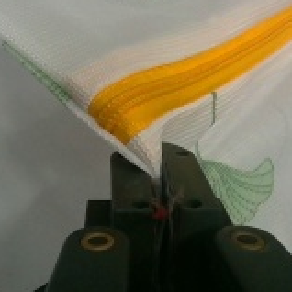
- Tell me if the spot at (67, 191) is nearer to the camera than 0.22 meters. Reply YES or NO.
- YES
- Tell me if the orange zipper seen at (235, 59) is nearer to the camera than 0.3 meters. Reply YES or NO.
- YES
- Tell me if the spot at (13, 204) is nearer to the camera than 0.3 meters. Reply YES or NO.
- YES
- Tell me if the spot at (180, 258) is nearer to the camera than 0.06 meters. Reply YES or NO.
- NO
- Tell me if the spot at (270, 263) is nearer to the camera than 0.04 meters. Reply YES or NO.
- NO
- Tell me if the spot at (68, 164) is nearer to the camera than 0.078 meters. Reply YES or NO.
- NO
